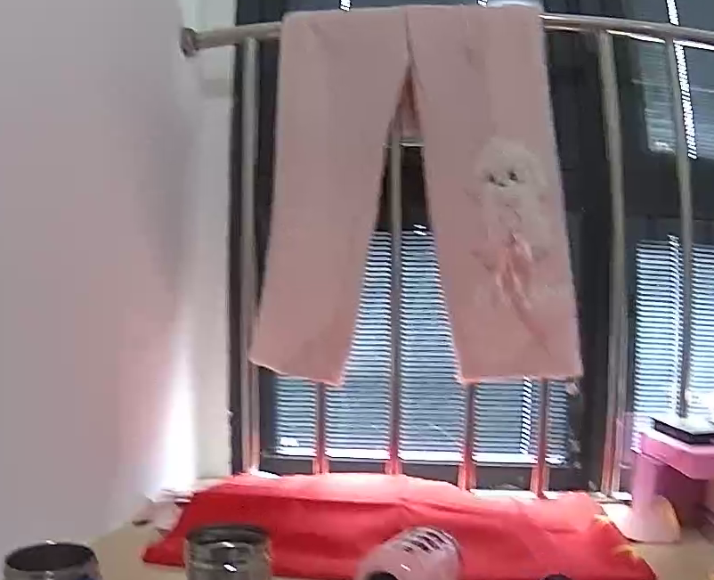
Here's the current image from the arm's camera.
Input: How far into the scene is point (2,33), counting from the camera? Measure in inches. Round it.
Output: about 26 inches
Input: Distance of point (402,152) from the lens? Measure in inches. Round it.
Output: about 46 inches
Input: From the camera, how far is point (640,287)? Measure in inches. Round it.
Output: about 45 inches
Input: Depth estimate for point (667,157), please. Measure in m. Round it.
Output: about 1.13 metres
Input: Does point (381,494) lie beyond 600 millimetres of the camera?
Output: yes
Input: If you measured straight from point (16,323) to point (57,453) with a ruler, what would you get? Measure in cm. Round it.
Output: about 19 centimetres
